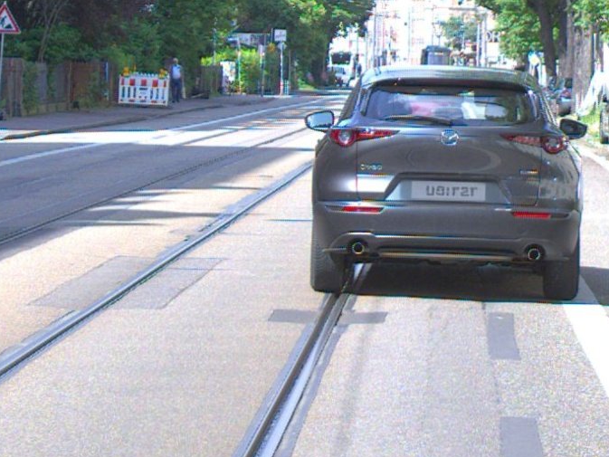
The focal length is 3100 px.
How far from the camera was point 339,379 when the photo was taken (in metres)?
14.9

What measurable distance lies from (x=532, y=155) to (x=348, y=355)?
350 centimetres

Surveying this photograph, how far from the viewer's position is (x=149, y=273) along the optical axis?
22057mm

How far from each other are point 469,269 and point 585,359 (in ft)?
14.3

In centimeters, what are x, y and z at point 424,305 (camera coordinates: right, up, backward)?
(76, -48, -1958)

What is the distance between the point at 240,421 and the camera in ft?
42.9

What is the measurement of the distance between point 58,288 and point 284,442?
7.47 metres

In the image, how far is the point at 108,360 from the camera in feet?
50.8

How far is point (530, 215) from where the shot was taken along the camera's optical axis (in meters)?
19.4

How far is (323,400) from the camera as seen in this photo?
13.9m

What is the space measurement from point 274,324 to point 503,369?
257cm

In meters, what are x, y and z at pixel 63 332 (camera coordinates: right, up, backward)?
(-1.31, -0.57, -17.00)

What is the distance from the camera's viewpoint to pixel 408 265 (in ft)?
67.3

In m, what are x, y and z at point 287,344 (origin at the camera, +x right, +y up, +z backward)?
(-0.09, -0.62, -16.70)

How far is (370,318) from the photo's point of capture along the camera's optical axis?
18531 mm

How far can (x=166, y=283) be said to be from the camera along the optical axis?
21044mm
